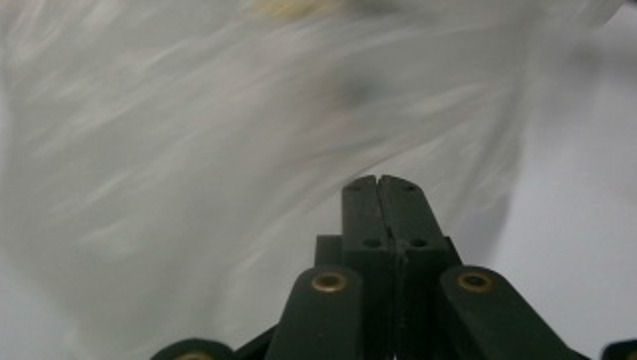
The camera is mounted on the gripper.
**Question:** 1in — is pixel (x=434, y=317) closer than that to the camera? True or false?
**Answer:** false

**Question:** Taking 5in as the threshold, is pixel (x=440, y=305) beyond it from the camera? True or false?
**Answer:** false

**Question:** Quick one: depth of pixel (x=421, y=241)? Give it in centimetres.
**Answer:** Roughly 8.1cm from the viewpoint.

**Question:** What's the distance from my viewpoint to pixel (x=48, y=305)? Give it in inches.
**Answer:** Roughly 7.8in.

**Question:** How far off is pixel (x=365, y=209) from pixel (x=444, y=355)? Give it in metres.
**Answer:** Around 0.035m.

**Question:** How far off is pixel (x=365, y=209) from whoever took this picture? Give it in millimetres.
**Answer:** Roughly 94mm.

